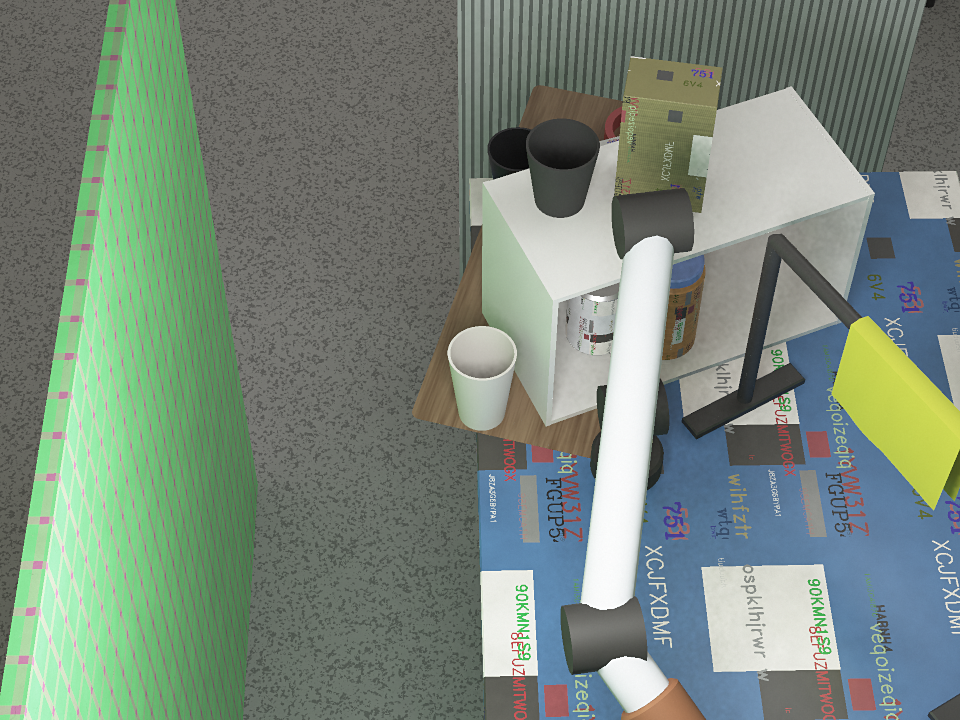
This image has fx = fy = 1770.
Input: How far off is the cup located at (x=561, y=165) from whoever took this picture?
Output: 1.99 m
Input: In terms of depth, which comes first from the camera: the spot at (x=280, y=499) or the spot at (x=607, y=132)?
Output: the spot at (x=607, y=132)
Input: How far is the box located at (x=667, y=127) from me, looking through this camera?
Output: 1.89 m
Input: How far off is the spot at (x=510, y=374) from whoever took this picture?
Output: 2.01 m
